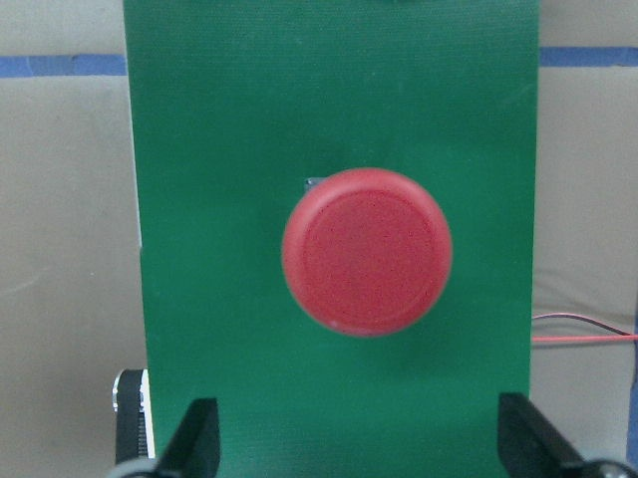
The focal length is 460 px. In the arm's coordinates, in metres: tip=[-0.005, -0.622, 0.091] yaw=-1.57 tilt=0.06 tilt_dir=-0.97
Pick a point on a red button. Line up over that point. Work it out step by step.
Red button: at (369, 243)
Going straight down, the gripper lands at: (349, 383)
Error right in the image ≈ 0.002 m
Error up in the image ≈ 0.058 m
Image right, in the arm's axes = (cos(yaw), sin(yaw)) = (cos(-1.57), sin(-1.57)) = (0.001, -1.000)
Image up, in the arm's axes = (-sin(yaw), cos(yaw)) = (1.000, 0.001)
Move = error right · image right + error up · image up = 0.002 · (0.001, -1.000) + 0.058 · (1.000, 0.001) = (0.058, -0.002) m
New position = tip + move = (-0.005, -0.622) + (0.058, -0.002) = (0.053, -0.624) m
Length of the move = √(0.058² + (-0.002)²) = 0.058 m
Lined up to begin with (within 0.02 m)? 0.058 ≥ 0.02, so no
